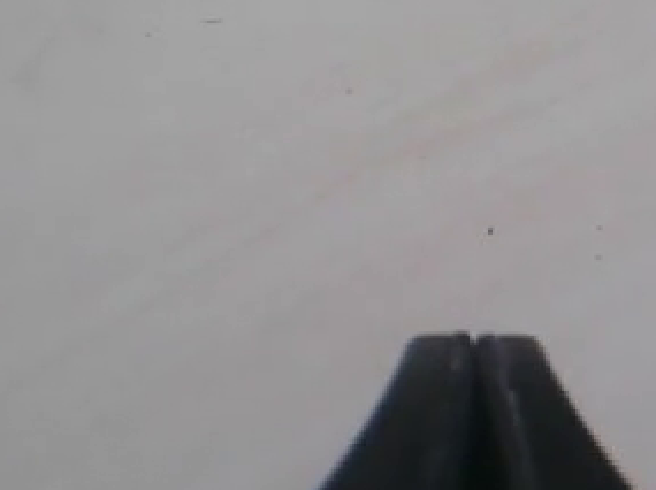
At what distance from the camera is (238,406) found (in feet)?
1.02

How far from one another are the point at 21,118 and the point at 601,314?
0.16 metres

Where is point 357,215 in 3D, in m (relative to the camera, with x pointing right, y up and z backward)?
(0.008, 0.008, -0.303)

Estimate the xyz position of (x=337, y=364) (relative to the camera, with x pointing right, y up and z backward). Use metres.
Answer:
(0.003, -0.031, -0.306)

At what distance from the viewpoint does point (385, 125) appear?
30.0 cm

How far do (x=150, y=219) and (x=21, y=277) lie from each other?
0.04 meters

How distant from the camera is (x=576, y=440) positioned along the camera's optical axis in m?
0.09

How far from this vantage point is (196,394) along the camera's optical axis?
0.31 metres

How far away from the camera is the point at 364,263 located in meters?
0.30

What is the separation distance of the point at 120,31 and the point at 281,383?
10.2 cm

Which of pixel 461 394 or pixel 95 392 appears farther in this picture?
pixel 95 392

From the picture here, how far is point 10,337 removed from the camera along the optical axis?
0.31 meters

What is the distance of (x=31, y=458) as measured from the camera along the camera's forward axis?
0.32 meters

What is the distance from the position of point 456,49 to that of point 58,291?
122mm

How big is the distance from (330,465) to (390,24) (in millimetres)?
118

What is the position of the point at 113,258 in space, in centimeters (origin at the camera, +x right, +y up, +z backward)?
(-5.5, -0.3, -31.0)

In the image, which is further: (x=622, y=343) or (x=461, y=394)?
(x=622, y=343)

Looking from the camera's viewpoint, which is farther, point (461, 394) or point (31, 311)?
point (31, 311)

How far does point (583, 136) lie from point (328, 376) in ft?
0.30

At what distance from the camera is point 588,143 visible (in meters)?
0.29

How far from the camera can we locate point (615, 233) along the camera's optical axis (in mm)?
296
